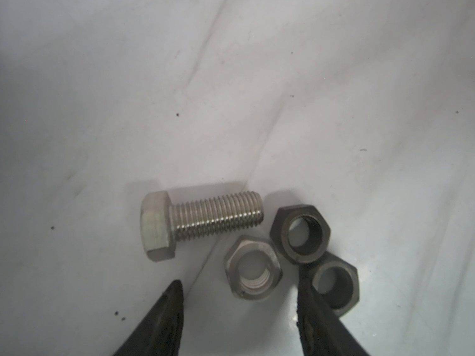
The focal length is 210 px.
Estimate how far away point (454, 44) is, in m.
0.127
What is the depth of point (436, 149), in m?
0.119
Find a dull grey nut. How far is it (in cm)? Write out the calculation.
Position in the image: (247, 288)
Edge pixels: (226, 274), (278, 259)
Apparent size = √((278 − 226)² + (274 − 259)²) = 54 px
True size ≈ 2.3 cm
Depth = focal length × true size ÷ apparent size = 210 × 2.3 ÷ 54 = 8.9 cm
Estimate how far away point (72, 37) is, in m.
0.106
